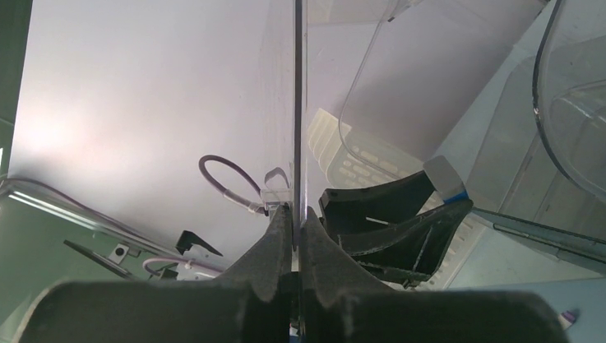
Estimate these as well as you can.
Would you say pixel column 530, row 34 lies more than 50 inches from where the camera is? no
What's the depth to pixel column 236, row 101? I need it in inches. ~32.9 inches
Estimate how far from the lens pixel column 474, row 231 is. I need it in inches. ~22.0 inches
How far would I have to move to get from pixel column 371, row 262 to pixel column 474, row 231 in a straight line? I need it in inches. ~12.4 inches
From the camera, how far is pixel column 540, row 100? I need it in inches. ~15.3 inches
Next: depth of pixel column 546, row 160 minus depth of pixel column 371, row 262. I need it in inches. ~3.0 inches
